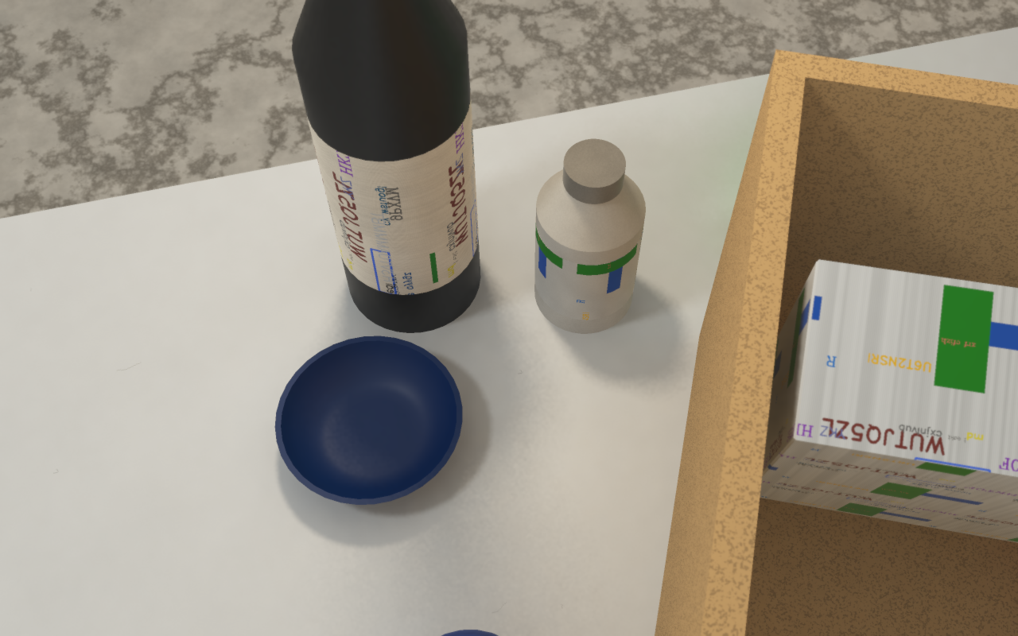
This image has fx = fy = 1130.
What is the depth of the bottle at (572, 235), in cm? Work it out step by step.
True span ≈ 5.3 cm
Endpoints: (535, 234), (641, 238)
Apparent span = √((641 − 535)² + (238 − 234)²) = 106 px
Depth = focal length × true span / apparent span = 1130 × 5.3 / 106 = 56.5 cm
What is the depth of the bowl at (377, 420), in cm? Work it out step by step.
True span ≈ 9.5 cm
Endpoints: (275, 420), (462, 420)
Apparent span = 462 − 275 = 187 px
Depth = focal length × true span / apparent span = 1130 × 9.5 / 187 = 57.4 cm
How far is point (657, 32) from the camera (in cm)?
197.6
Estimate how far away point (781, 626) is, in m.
0.538
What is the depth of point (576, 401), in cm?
60.5
